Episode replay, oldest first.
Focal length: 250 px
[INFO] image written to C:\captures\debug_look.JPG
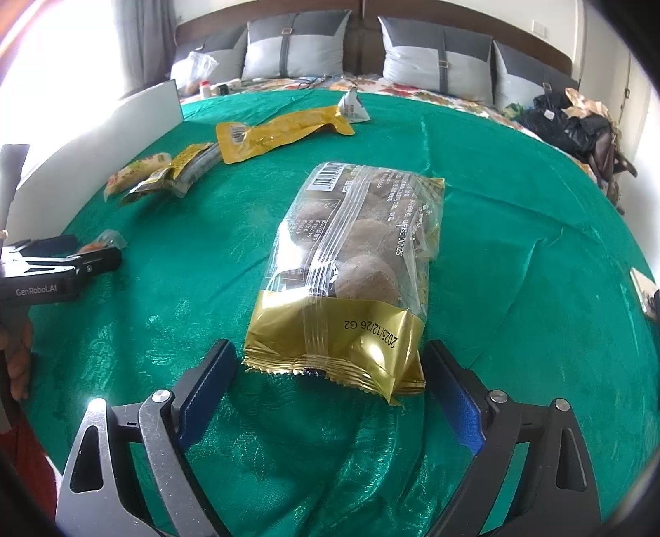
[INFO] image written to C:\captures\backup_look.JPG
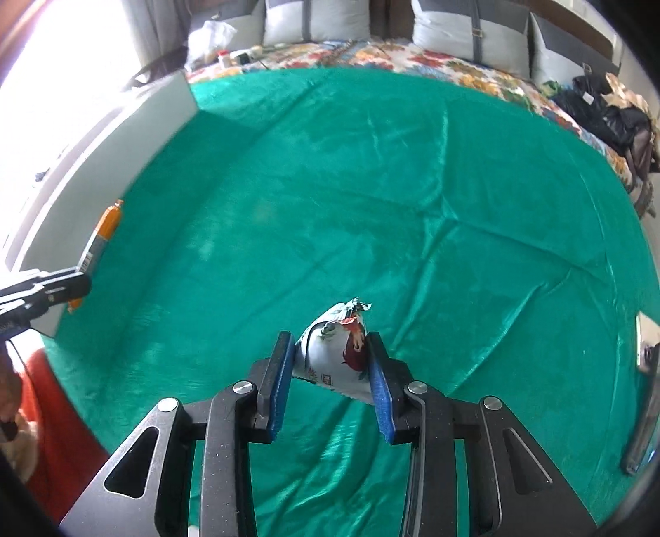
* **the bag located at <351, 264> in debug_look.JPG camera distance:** 9 centimetres
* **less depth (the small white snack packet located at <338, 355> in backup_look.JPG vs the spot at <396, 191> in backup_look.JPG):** The small white snack packet located at <338, 355> in backup_look.JPG
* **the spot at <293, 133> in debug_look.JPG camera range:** 25 centimetres
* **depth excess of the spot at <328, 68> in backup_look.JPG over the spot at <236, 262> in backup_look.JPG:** 21 centimetres
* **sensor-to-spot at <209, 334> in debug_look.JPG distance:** 12 centimetres
